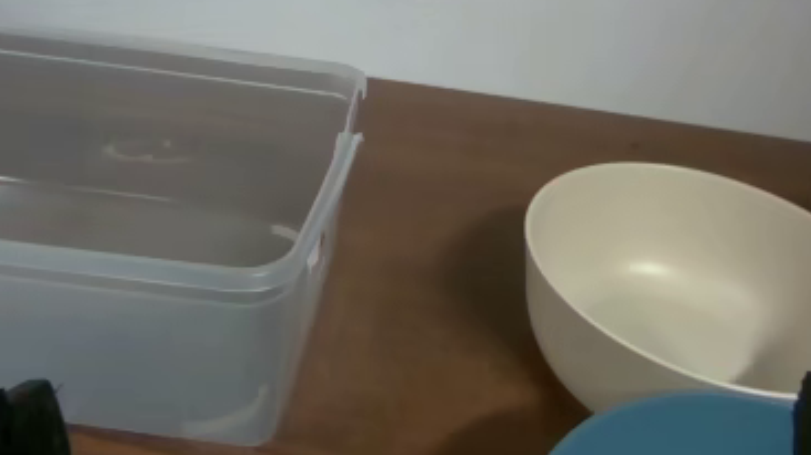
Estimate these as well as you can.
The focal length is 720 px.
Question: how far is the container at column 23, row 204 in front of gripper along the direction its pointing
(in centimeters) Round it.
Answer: About 30cm, forward only.

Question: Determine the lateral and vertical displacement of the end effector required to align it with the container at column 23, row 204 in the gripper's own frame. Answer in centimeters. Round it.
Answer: Move the gripper 23cm left and 13cm down.

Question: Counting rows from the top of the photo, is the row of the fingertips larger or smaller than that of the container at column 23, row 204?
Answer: The row number is larger for the fingertips.

